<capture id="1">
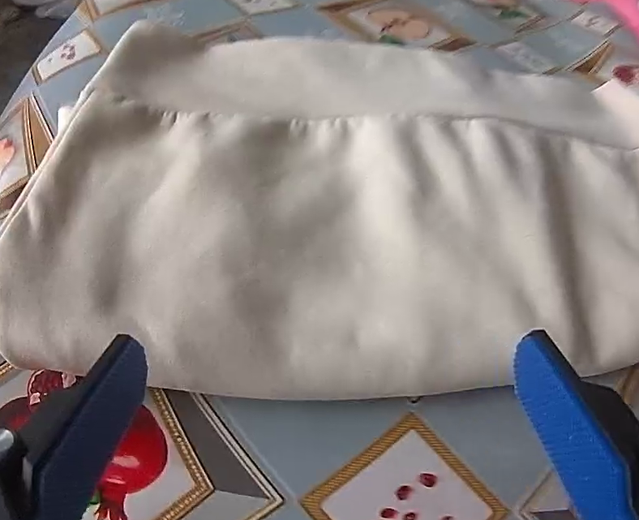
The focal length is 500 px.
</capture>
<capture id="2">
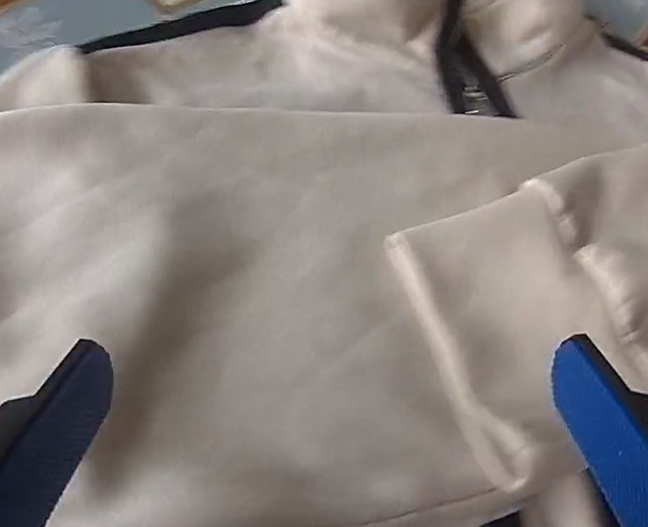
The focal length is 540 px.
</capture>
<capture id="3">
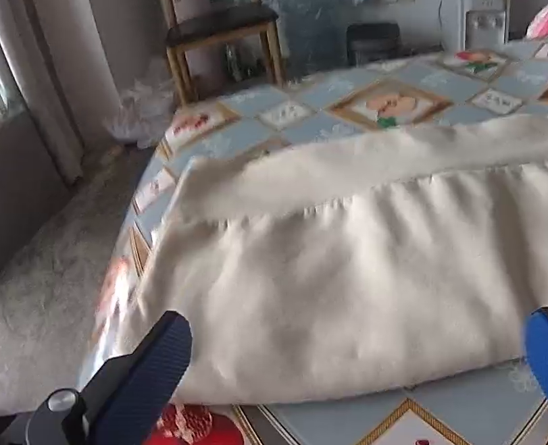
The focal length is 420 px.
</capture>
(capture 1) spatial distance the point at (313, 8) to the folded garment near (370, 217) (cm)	31
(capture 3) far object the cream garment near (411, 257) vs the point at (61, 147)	point at (61, 147)
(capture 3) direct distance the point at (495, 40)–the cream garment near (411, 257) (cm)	182
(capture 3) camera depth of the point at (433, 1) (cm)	171
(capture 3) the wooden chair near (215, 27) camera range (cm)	129
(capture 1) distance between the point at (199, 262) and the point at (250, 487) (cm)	10
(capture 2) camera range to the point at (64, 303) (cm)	16
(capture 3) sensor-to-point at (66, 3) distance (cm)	134
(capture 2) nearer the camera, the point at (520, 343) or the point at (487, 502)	point at (487, 502)
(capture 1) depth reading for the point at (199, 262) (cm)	23
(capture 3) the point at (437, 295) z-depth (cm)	25
